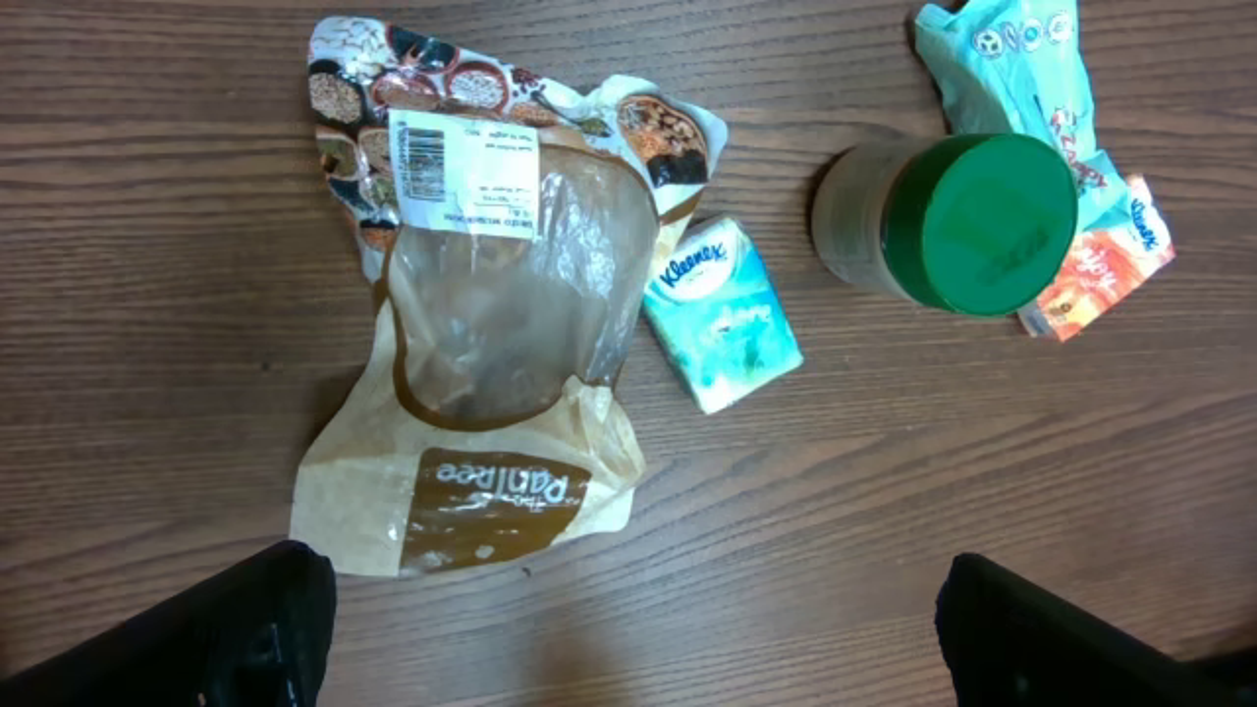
Looking at the image, the teal snack packet @ [996, 48] is positioned relative to the teal tissue pack @ [713, 307] in this vertical direction: up.
For horizontal centring in the image, the green-lidded jar @ [945, 217] has to move to the left.
Toward the teal snack packet @ [996, 48], the green-lidded jar @ [945, 217] must move in the image in this vertical direction: up.
If the robot picked up the teal tissue pack @ [713, 307], it would carry it to the teal snack packet @ [996, 48] by moving it to the right in the frame.
